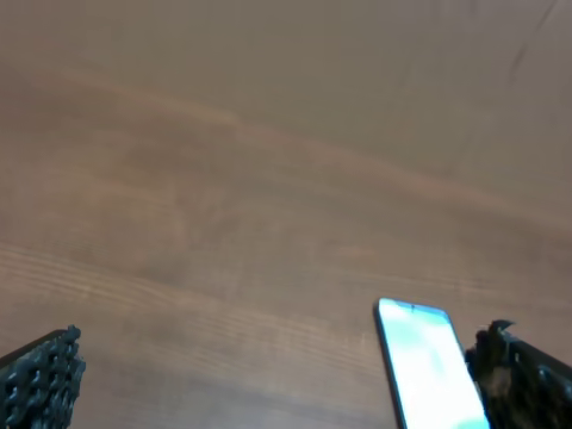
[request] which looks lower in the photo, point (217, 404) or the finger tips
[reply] point (217, 404)
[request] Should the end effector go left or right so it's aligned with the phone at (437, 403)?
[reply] right
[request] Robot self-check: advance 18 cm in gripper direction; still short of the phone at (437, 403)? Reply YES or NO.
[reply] NO
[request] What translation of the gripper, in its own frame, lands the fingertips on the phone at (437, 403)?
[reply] 13.4 cm to the right, then 18.9 cm down, then 13.2 cm forward
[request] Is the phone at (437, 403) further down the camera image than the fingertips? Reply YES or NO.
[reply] YES
